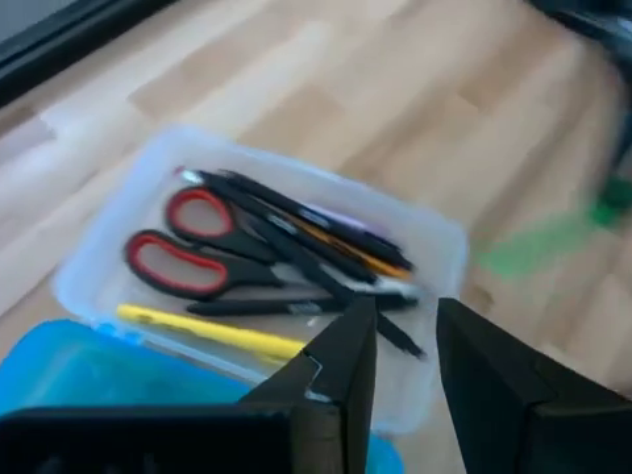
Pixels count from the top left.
To line up the gripper with the yellow pen @ (207,328), which way, left or right, should the gripper be moved in the camera's view? Answer in JSON.
=> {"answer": "left"}
In the camera view, which side of the yellow pen @ (207,328), right or left, faces away from the gripper? Answer in JSON.
=> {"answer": "left"}
